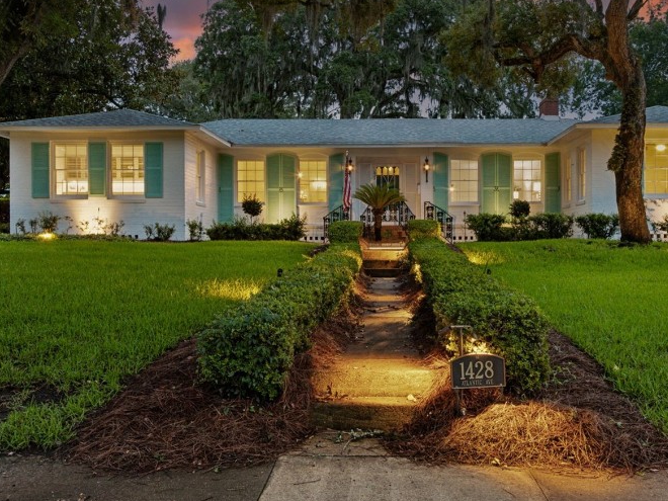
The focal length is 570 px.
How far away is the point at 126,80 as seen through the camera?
21.5m

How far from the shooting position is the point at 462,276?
518 cm

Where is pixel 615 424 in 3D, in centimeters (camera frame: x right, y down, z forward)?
(162, 99, 318)

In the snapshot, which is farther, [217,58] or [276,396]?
[217,58]

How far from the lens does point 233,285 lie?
7.35 metres

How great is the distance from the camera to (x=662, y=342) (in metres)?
4.62

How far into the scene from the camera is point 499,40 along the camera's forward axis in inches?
496

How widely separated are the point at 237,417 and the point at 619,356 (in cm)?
291

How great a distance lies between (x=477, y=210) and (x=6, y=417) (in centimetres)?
1486

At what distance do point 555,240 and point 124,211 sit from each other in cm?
1120

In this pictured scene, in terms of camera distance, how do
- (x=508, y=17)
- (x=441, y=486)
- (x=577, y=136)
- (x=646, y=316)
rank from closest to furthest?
(x=441, y=486), (x=646, y=316), (x=508, y=17), (x=577, y=136)

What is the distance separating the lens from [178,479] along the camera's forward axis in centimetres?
291

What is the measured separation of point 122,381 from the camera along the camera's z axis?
409cm

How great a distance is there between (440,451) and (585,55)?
36.8 ft

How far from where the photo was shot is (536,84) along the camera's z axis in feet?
44.5

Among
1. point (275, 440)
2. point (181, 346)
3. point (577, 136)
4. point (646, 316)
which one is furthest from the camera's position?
point (577, 136)

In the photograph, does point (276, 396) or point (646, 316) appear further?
point (646, 316)

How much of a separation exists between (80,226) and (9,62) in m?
4.55

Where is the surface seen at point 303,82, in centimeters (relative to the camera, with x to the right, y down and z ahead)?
(-146, -835, 2823)

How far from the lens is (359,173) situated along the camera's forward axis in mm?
17710

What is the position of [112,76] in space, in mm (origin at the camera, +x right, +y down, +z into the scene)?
(-7906, -6314, 21155)

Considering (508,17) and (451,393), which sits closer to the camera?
(451,393)

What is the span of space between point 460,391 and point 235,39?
26.8m
